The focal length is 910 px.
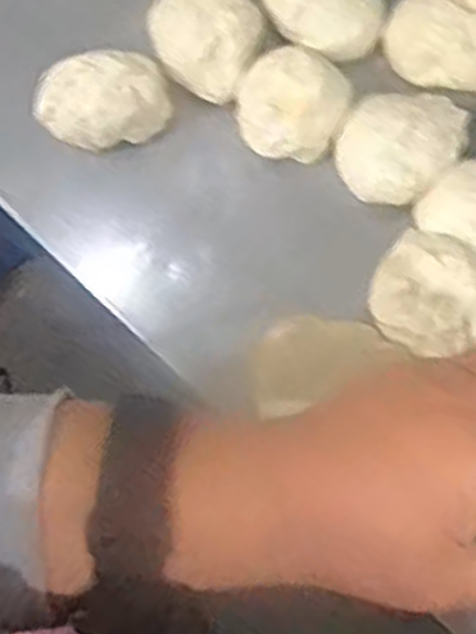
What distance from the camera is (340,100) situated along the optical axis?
1.742ft

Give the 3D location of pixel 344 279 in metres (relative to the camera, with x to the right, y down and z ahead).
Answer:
(0.068, -0.024, 0.576)

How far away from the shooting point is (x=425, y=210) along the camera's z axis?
515 mm

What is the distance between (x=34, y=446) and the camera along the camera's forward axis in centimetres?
32.0

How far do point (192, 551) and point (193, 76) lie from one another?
317 millimetres

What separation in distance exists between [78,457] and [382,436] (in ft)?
0.339

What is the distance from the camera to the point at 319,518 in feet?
1.012

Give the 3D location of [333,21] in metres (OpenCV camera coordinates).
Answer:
(0.059, -0.182, 0.544)

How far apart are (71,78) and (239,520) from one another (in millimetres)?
315

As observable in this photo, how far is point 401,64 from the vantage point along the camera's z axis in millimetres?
541

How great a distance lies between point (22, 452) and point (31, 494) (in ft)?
0.046

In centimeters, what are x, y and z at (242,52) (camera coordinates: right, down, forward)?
(0.2, -16.1, 54.3)

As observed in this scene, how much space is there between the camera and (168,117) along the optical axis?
0.553m

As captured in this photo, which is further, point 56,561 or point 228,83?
point 228,83

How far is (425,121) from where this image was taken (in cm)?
51.2

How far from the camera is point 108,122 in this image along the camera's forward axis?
1.735ft

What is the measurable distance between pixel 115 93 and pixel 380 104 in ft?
0.502

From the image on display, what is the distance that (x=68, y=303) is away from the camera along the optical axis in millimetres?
1350

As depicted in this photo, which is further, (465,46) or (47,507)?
(465,46)

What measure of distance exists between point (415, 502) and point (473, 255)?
0.222 m
